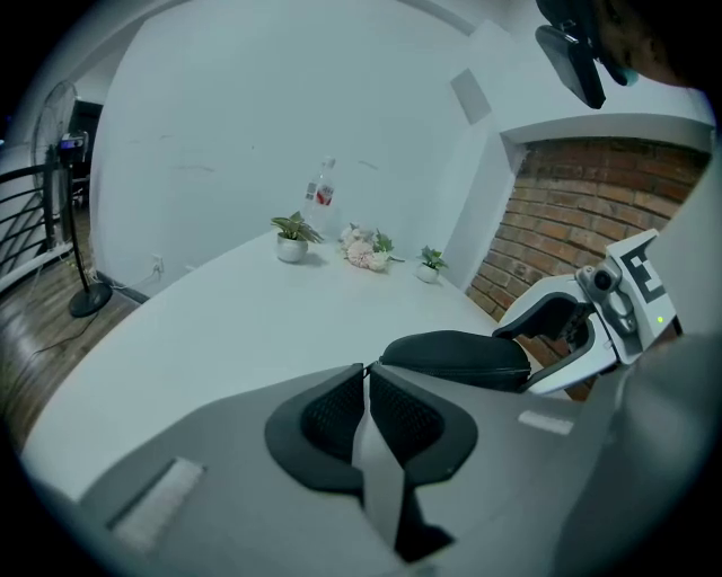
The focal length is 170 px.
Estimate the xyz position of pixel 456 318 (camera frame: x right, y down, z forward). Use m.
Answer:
(0.178, 0.067, 0.301)

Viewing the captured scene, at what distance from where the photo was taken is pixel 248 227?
0.605 m

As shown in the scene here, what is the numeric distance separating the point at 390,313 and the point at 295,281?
148 mm

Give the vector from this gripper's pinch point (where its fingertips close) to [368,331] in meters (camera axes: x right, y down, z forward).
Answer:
(-0.003, 0.002, 0.082)

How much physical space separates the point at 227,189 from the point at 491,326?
98.4 centimetres

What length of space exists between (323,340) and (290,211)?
0.623 m

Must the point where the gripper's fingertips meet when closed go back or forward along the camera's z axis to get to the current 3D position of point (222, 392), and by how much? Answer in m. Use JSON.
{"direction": "back", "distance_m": 0.031}

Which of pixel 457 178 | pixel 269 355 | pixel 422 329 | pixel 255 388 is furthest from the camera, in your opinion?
pixel 457 178

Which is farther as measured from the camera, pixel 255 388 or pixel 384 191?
pixel 384 191

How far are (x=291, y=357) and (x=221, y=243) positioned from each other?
0.783 m

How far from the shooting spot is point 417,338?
0.398ft

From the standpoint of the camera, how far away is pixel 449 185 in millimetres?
627

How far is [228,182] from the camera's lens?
20.20 inches

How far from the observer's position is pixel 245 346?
0.117 m

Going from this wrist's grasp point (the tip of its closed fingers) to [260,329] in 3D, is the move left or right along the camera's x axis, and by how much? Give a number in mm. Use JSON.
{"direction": "left", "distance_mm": 103}

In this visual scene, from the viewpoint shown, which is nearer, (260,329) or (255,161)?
(260,329)

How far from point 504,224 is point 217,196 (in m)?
1.196

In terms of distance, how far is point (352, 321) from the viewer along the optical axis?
7.80 inches

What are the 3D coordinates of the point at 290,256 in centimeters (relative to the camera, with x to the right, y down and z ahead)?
(-12.3, -4.6, 26.9)

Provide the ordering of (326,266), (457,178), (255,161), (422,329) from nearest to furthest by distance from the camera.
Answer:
(422,329)
(326,266)
(255,161)
(457,178)

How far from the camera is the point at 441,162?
60.7cm

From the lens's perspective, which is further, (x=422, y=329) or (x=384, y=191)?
(x=384, y=191)

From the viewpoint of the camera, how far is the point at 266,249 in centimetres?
30.1

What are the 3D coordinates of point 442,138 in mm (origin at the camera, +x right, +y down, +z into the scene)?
(340, -633, 559)

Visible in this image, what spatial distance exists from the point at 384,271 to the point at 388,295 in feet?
0.438

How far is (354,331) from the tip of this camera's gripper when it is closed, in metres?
0.075

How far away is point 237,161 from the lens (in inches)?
19.18
